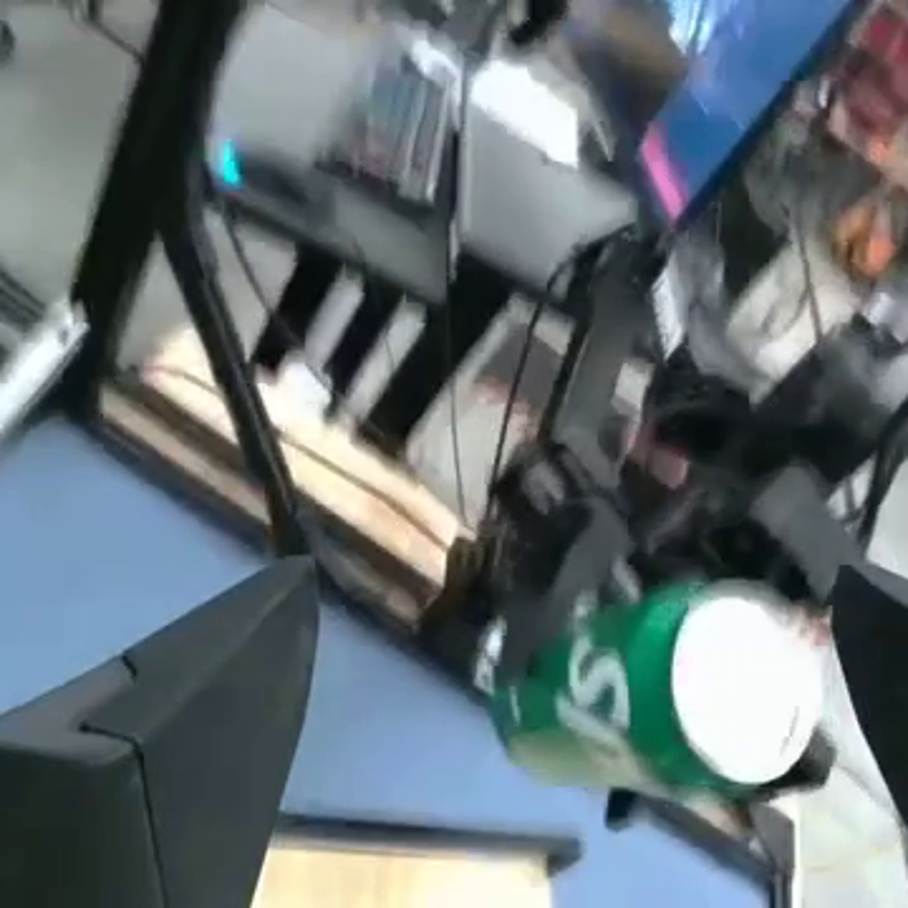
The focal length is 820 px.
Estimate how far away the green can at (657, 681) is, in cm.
27.2
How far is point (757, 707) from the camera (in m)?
0.255
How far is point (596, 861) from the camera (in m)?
0.654
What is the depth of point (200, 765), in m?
0.072
